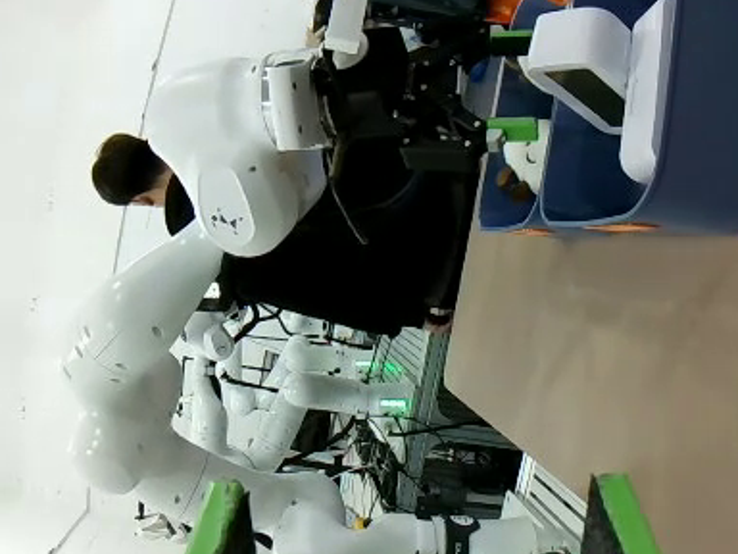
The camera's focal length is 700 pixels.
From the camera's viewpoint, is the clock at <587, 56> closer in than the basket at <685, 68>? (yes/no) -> No.
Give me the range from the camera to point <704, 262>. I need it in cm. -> 48.2 cm.
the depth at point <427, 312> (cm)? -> 187.3 cm.
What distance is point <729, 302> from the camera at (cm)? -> 44.0 cm.
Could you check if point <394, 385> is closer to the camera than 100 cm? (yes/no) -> No.
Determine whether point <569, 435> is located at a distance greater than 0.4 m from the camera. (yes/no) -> Yes.
